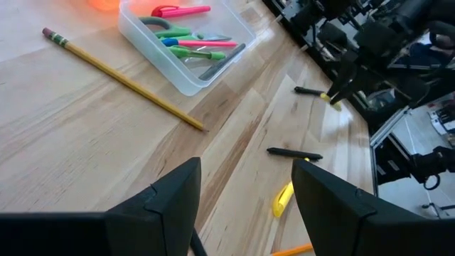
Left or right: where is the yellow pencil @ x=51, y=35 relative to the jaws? Left
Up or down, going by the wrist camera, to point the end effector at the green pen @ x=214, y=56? Up
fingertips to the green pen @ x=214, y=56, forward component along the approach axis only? ~26.4cm
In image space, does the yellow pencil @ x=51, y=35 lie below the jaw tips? No
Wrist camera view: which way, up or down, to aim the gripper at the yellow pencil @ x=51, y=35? Up
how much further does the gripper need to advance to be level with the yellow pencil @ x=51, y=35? ~13.6cm
